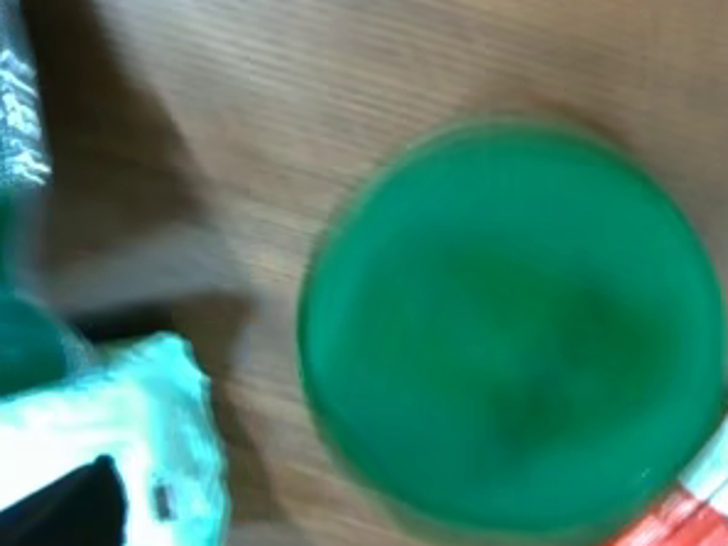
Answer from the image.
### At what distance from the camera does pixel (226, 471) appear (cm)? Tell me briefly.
The distance from the camera to pixel (226, 471) is 25.1 cm.

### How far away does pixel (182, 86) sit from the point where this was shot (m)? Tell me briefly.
Measured from the camera, pixel (182, 86) is 0.210 m away.

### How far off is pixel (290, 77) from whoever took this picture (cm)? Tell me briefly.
The estimated depth of pixel (290, 77) from the camera is 20.3 cm.

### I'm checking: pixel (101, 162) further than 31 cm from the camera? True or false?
false

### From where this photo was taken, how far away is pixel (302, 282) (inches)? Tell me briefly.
In this image, the depth of pixel (302, 282) is roughly 8.8 in.

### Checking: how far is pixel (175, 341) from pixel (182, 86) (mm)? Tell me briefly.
Going straight from pixel (175, 341) to pixel (182, 86) covers 67 mm.

